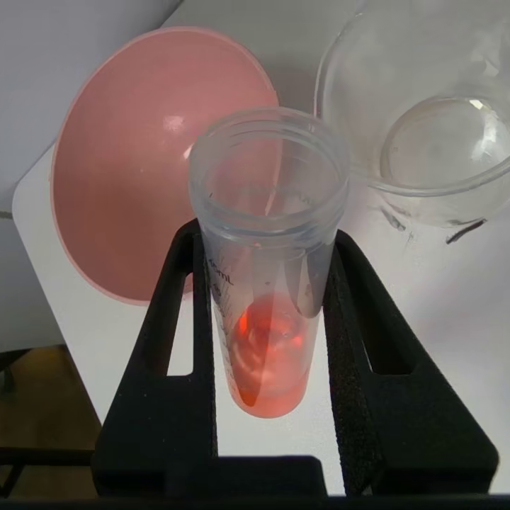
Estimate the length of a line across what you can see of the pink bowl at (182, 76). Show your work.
Real size ≈ 14.8 cm
Edge pixels: (71, 261), (220, 34)
Size in the image = sqrt((220 - 71)^2 + (261 - 34)^2) = 272 px
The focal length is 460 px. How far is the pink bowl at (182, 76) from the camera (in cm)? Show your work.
Depth = focal length * real size / size in the image = 460 * 14.8 / 272 = 25.0 cm
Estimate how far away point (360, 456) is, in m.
0.076
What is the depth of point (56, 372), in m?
1.388
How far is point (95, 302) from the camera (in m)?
0.354
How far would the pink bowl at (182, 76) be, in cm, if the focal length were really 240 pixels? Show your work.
Depth = focal length * real size / size in the image = 240 * 14.8 / 272 = 13.1 cm
